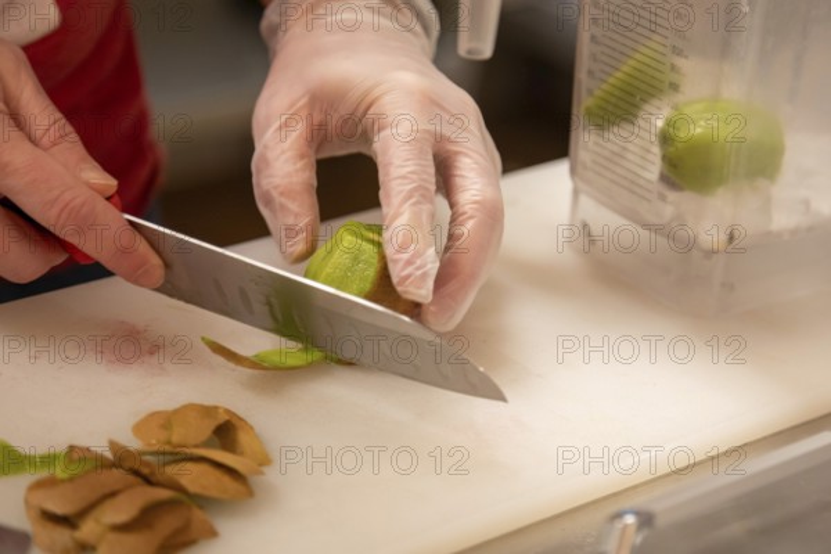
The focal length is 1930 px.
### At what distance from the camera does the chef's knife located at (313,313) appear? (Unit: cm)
84.9 cm

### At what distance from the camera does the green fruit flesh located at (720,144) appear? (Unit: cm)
87.8 cm

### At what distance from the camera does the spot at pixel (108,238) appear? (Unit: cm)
87.1 cm

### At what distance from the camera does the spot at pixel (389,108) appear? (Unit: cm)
90.9 cm

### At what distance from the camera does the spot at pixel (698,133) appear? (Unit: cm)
88.3 cm

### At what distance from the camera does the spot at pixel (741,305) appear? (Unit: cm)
93.1 cm

